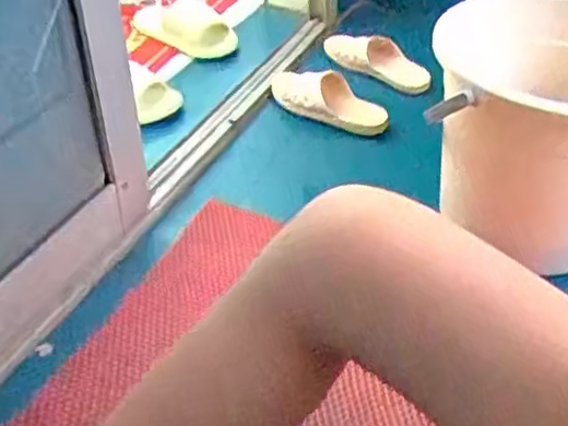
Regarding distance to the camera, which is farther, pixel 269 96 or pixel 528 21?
pixel 269 96

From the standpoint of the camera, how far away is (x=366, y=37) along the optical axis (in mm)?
1305

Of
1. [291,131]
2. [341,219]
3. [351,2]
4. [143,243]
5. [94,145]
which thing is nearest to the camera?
[341,219]

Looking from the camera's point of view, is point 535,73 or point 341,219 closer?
point 341,219

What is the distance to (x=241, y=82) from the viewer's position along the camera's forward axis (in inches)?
48.03

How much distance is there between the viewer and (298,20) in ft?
4.923

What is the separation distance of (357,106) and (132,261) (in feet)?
1.587

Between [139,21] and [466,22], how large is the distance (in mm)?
664

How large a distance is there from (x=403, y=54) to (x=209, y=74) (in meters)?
0.354

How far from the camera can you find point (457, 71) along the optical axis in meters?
0.918

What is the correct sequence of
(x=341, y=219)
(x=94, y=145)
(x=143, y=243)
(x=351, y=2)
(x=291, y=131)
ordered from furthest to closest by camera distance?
(x=351, y=2) > (x=291, y=131) > (x=143, y=243) > (x=94, y=145) > (x=341, y=219)

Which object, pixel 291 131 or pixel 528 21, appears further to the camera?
pixel 291 131

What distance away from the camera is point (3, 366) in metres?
0.796

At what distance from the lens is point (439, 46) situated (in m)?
0.893

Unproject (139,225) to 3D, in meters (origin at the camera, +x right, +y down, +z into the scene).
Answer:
(-0.186, 0.016, 0.961)

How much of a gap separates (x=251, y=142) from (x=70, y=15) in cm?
41.2

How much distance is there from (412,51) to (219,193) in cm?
48.3

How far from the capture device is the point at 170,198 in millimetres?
1027

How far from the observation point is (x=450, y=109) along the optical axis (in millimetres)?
821

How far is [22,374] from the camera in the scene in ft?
2.666

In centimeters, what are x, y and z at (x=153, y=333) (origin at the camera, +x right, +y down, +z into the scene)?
(-15.9, 14.8, 91.2)

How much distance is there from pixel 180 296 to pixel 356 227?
1.468ft

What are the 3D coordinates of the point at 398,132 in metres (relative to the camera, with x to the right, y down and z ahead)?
(0.194, -0.137, 1.215)
